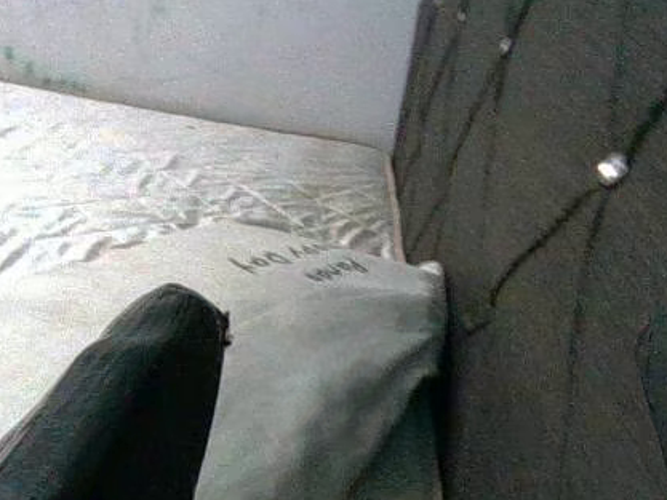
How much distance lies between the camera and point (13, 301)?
1.587 ft

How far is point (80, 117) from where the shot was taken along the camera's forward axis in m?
1.34

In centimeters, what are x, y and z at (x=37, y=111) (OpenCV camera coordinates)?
(-57.3, -26.8, 133.3)

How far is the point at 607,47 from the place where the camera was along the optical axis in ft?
1.24

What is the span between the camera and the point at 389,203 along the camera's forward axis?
1171mm

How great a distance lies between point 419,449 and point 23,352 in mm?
353

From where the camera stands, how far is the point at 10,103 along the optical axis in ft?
4.41

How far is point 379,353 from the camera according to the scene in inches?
20.95

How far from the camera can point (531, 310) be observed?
1.369 ft

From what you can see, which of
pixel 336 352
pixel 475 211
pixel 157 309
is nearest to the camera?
pixel 157 309

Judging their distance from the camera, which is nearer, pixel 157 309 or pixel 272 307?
pixel 157 309

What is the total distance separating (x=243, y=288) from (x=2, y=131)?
0.88 metres

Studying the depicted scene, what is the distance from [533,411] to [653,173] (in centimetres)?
16.3

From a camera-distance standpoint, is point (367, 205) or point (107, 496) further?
point (367, 205)

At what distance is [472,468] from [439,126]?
0.52 meters

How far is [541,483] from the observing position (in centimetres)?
35.1

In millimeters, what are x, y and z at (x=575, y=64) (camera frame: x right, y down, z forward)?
(158, -121, 423)

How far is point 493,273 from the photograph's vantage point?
1.702ft

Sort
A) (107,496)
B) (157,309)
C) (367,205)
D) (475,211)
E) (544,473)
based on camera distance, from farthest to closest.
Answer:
(367,205), (475,211), (544,473), (157,309), (107,496)

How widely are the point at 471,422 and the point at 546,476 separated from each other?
16.4 centimetres

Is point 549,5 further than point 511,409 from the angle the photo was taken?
Yes

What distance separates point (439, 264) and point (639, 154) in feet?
1.37

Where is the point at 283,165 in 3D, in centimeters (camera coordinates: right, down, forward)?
(-9.3, -16.0, 127.2)
